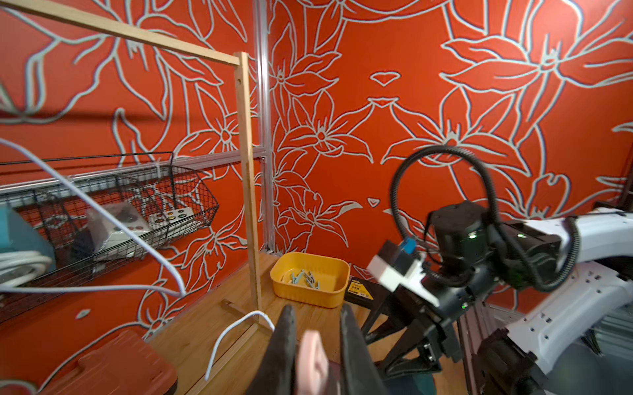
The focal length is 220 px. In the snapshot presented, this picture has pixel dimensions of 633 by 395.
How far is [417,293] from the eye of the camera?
0.272 meters

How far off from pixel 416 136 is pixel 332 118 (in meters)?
0.275

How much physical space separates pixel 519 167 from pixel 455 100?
23.3cm

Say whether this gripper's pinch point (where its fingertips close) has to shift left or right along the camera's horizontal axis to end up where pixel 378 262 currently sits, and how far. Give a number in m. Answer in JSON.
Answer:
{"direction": "right", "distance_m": 0.072}

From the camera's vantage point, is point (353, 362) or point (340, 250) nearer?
point (353, 362)

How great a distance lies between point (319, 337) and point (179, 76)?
0.678 metres

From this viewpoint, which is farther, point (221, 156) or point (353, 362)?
point (221, 156)

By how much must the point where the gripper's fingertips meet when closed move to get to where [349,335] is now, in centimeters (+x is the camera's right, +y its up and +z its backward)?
(1.0, 0.6, 2.2)

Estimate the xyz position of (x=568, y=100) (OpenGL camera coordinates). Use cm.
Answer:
(57.9, 19.7, -51.6)

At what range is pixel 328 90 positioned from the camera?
0.748 m

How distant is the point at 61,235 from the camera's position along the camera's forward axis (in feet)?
1.271

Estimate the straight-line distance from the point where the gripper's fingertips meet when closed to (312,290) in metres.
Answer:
0.588

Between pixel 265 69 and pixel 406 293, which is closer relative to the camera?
pixel 406 293

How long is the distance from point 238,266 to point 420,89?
83.7cm

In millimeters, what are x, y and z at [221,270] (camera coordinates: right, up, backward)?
(-348, -263, -780)

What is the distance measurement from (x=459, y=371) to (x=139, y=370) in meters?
0.662

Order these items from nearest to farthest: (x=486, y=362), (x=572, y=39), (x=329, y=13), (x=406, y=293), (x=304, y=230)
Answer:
(x=406, y=293) → (x=486, y=362) → (x=572, y=39) → (x=329, y=13) → (x=304, y=230)

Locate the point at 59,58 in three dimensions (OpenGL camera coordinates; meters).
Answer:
(-0.442, 0.210, -0.374)

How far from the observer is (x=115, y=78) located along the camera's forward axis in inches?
17.51

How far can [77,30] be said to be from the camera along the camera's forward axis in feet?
1.276

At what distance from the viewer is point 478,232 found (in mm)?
264

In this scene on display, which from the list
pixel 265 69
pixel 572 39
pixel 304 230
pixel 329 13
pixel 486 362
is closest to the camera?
pixel 486 362

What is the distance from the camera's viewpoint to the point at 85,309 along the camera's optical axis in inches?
17.95

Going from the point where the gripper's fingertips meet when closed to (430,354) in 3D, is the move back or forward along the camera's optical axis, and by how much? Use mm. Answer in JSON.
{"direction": "forward", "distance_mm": 169}

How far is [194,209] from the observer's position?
2.124 ft

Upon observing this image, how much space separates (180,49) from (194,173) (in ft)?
1.269

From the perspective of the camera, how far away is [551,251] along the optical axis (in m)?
0.276
